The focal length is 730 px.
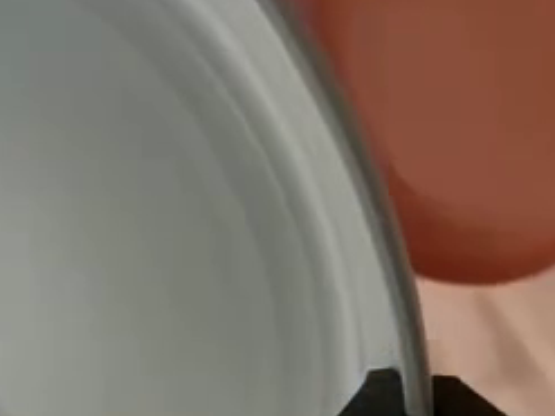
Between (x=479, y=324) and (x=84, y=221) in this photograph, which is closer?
(x=84, y=221)

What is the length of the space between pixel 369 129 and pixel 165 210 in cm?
24.6

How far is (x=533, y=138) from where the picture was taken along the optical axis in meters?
0.31

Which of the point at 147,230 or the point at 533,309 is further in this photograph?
the point at 533,309

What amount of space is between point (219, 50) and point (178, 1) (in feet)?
0.03

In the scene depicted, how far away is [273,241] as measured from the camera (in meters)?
0.12

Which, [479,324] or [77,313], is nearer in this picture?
[77,313]

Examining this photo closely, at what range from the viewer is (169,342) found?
15.0cm

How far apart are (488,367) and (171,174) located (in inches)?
11.91

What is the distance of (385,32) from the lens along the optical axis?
0.35 m

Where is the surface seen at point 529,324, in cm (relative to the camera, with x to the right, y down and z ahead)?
(13.0, 6.0, 36.0)

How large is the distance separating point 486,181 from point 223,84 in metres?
0.24

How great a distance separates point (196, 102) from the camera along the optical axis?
0.13 meters

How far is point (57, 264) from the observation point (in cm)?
16.0

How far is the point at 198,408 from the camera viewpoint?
0.491 ft

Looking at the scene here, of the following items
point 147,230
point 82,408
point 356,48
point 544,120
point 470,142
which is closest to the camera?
point 147,230

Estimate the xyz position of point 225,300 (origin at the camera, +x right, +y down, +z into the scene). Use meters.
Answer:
(-0.009, 0.018, 0.139)

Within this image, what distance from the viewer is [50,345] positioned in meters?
0.17

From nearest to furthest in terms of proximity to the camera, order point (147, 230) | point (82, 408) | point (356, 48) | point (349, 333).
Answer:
point (349, 333)
point (147, 230)
point (82, 408)
point (356, 48)

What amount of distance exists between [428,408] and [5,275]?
0.11m

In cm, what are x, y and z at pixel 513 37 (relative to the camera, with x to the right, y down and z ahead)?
(9.9, -7.1, 30.3)

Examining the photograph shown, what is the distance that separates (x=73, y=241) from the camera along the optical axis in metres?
0.16

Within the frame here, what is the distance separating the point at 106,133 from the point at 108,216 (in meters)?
0.02
